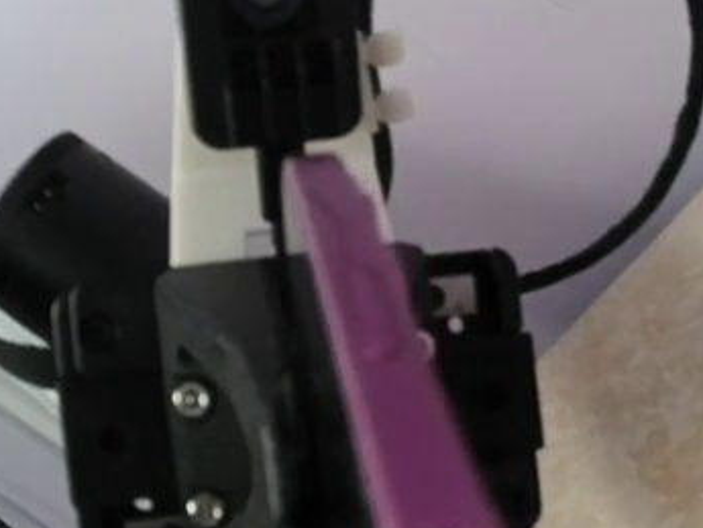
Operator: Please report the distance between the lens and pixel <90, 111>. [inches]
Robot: Approx. 27.6 in
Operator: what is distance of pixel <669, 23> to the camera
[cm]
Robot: Approx. 69.0 cm
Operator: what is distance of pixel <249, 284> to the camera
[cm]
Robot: Approx. 18.9 cm
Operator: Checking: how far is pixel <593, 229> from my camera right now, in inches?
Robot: Approx. 28.9 in
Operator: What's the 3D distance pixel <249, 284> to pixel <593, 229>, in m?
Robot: Approx. 0.579 m
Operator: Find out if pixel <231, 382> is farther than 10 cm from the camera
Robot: Yes
